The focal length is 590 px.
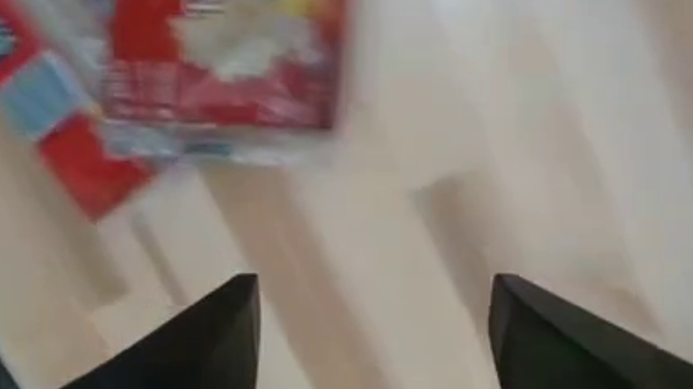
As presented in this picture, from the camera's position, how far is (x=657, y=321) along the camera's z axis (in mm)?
295

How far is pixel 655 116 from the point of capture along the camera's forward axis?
10.96 inches

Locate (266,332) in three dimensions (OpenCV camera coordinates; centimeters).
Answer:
(-4.0, 6.9, 29.1)

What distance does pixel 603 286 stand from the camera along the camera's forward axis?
291mm

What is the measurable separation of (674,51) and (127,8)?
245mm

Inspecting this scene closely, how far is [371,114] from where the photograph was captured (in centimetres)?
27.5

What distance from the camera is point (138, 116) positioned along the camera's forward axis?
261 millimetres

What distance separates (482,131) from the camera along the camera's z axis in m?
0.277

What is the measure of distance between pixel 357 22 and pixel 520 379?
0.675ft

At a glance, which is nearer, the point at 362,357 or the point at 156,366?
the point at 156,366

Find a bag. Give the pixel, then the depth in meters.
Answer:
(227, 18), 0.252 meters

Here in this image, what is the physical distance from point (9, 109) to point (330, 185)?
153mm

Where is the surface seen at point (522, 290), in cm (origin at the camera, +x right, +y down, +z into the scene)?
(2.9, 1.6, 9.9)

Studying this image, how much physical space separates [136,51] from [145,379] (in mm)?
218

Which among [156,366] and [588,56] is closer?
[156,366]

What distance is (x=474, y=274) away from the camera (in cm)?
28.8

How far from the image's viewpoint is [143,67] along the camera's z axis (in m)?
0.255
